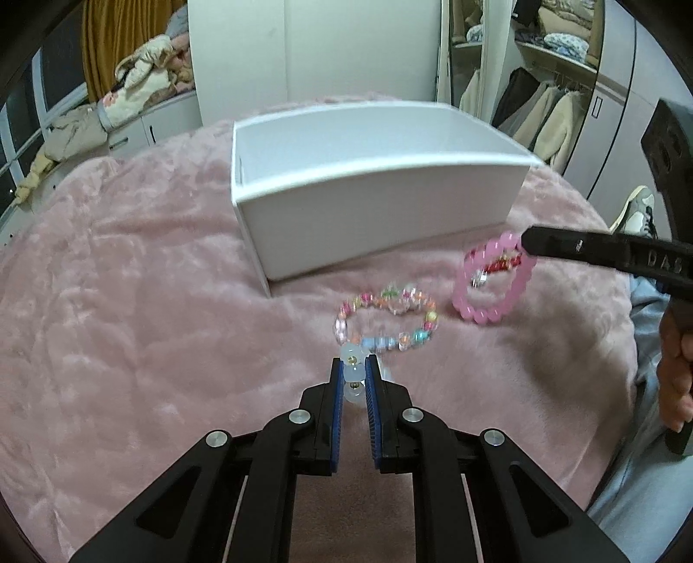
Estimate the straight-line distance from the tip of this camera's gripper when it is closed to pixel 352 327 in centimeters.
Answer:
7.0

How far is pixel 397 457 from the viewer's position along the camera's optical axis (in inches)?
2.58

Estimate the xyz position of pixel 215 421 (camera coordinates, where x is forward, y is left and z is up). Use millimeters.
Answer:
(145, 87, -80)

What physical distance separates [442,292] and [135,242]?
338 millimetres

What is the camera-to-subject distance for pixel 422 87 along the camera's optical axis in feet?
3.536

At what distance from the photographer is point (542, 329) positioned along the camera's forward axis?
18.7cm

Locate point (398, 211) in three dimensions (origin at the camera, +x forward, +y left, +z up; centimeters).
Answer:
(20.6, -4.0, 7.1)

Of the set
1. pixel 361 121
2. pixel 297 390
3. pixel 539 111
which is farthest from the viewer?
pixel 539 111

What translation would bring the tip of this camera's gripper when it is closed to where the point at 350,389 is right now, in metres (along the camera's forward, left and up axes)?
(-0.010, -0.001, -0.008)

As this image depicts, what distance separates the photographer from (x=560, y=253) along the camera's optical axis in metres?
0.118

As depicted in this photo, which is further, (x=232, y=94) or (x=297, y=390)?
(x=232, y=94)

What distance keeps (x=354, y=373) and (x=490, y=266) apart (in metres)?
0.193

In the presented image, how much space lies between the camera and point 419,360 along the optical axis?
7.21 inches

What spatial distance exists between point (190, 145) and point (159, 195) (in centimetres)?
19.0

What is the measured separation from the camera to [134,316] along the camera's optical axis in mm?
179

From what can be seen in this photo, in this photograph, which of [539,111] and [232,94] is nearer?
[232,94]

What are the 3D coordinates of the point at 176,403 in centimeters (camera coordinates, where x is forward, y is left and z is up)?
(14.7, 12.1, -7.3)

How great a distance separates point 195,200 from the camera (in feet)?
0.927

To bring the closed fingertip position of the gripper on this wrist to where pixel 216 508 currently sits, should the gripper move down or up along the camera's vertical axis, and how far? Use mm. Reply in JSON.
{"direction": "down", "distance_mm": 18}

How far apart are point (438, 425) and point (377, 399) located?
0.082 ft

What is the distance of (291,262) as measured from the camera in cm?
21.2

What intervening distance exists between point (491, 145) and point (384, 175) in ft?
0.643

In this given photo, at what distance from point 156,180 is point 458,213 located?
43.6cm

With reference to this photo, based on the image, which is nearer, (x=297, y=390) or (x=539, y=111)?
(x=297, y=390)

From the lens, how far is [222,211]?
26.7cm

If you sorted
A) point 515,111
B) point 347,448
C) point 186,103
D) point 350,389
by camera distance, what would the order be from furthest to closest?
point 515,111 > point 186,103 > point 347,448 > point 350,389

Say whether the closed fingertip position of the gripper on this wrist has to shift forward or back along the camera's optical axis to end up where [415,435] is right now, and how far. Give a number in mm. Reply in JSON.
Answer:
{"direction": "back", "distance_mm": 59}
